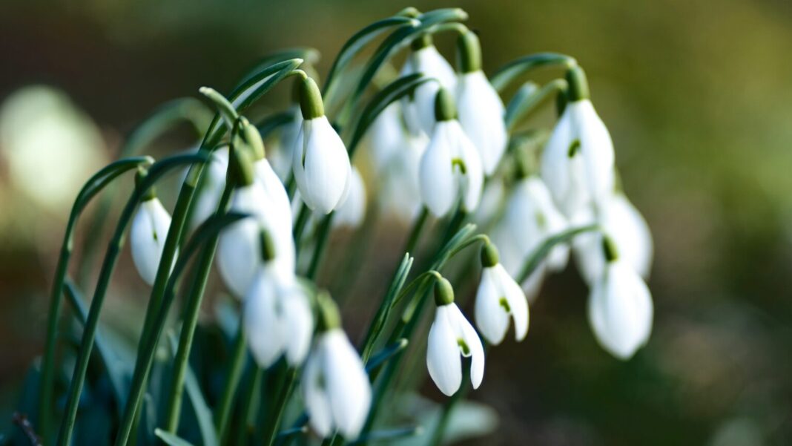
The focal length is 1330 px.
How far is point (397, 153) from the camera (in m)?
0.351
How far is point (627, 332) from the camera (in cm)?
32.7
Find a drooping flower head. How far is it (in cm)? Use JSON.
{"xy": [336, 379], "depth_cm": 23.6}
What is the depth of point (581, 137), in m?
0.308
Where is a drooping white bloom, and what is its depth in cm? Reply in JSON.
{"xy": [620, 309], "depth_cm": 32.7}
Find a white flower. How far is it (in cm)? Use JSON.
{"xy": [578, 159], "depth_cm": 31.1}
